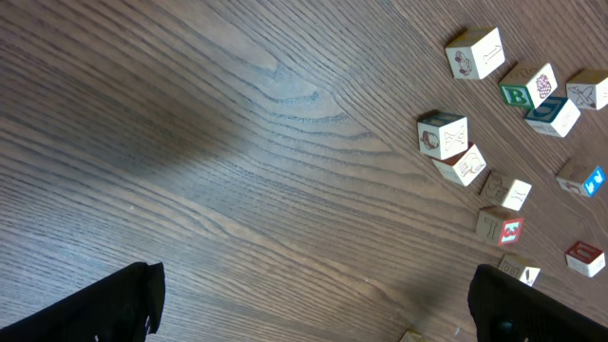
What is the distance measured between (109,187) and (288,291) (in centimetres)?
17.8

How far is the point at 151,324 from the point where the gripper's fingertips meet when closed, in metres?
0.051

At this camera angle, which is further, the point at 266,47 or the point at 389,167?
the point at 389,167

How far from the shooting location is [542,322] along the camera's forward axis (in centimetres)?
6.4

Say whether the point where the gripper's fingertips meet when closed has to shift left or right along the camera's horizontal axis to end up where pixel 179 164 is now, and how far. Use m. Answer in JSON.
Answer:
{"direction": "left", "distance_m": 0.091}

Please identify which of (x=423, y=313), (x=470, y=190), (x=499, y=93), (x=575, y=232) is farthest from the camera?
(x=575, y=232)

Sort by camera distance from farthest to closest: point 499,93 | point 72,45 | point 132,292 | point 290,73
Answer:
point 499,93
point 290,73
point 72,45
point 132,292

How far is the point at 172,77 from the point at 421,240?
0.290 meters

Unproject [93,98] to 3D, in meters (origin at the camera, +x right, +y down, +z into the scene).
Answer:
(-0.135, -0.047, 0.194)

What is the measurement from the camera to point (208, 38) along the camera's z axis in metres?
0.207

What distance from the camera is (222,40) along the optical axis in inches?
8.28

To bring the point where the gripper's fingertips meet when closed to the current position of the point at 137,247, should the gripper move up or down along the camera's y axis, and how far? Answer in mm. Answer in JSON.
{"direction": "down", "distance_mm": 24}

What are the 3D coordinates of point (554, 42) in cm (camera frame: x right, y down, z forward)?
(26.2, -13.6, 32.1)

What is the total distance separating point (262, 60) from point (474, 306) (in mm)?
197

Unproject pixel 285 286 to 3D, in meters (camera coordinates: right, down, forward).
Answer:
(-0.019, 0.109, 0.293)

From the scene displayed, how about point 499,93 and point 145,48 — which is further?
point 499,93

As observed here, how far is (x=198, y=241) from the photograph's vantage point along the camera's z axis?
0.248m

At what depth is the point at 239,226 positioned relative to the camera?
25.7cm

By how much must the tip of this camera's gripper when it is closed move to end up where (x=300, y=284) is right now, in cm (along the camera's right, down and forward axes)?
(-0.4, 7.5, 20.3)

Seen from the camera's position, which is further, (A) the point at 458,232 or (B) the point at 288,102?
(A) the point at 458,232

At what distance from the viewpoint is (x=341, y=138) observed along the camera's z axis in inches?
10.45

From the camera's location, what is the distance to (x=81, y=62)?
0.186 metres

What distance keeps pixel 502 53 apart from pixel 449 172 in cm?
11.1

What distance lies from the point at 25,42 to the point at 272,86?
5.79 inches

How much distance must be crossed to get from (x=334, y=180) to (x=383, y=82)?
94 mm

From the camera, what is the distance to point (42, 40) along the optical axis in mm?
177

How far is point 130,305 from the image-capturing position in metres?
0.087
